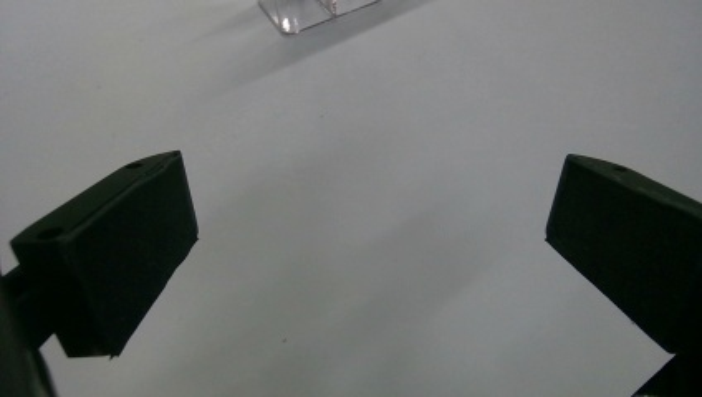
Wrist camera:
Operator: The surface at [449, 60] is how far from the camera in mm?
Robot: 254 mm
Operator: The surface at [586, 22] is how far from the camera in mm?
Robot: 272 mm
Operator: The surface at [166, 174] is how far from the camera in mm?
Robot: 81 mm
Operator: The surface at [451, 232] is how far from the camera in mm?
Robot: 187 mm
Operator: The surface at [495, 196] is how far from the camera in mm?
Robot: 198 mm
Operator: The surface at [408, 253] is how far from the camera in mm?
Robot: 182 mm
